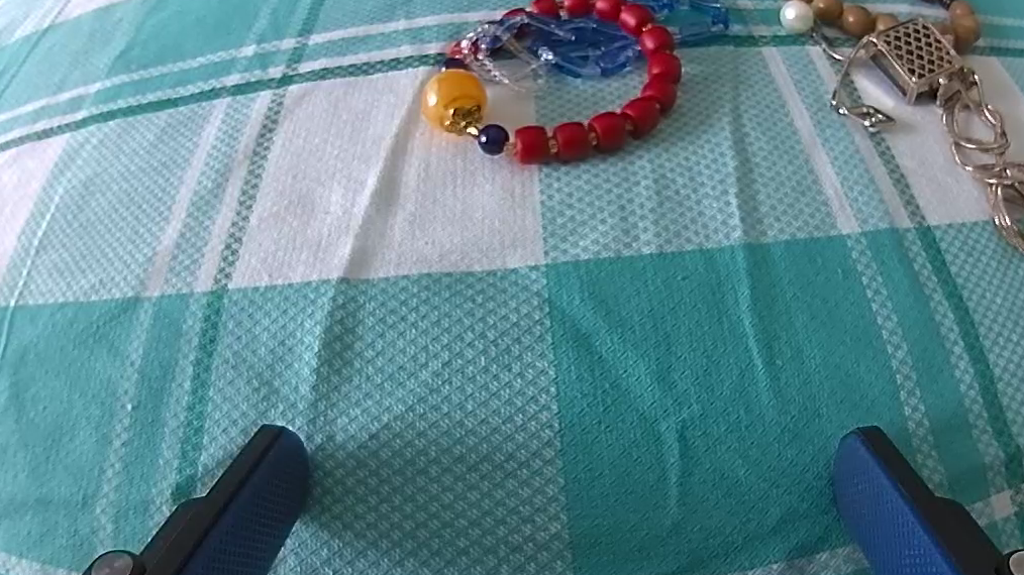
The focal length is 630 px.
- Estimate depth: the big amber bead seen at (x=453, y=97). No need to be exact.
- 6 inches.
